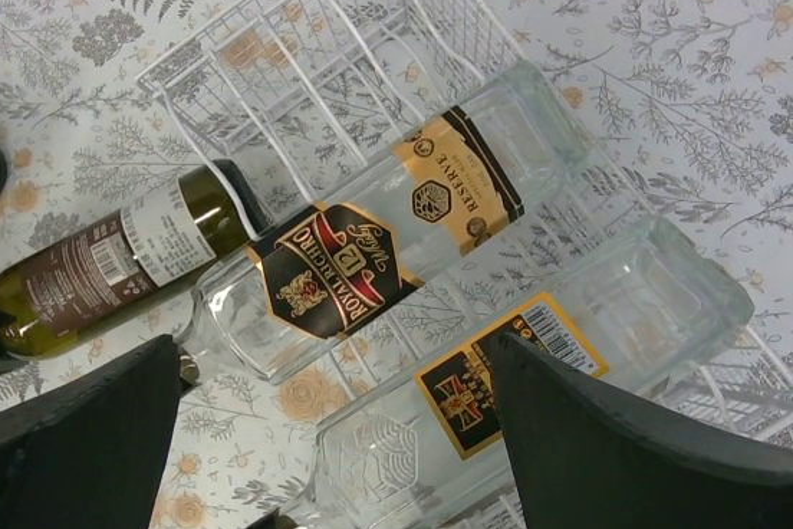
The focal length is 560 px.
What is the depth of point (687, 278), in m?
0.242
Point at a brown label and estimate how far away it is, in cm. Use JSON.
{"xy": [456, 384], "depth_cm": 25.2}
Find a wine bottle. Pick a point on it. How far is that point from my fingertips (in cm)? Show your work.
Where the fingertips would meet: pixel (332, 349), depth ≈ 14.9 cm
Wine bottle: pixel (142, 255), depth ≈ 37.0 cm
Ahead = object depth − fingertip depth = 37.0 − 14.9 = 22.1 cm
Right of the fingertips ≈ -12.7 cm
Down from the fingertips ≈ -3.3 cm
Straight-line distance = √(ahead² + right² + down²) = √(22.1² + (-12.7)² + (-3.3)²) = 25.7 cm
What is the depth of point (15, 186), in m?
0.545
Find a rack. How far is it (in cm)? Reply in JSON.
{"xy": [417, 48], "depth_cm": 48.0}
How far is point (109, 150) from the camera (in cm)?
52.8
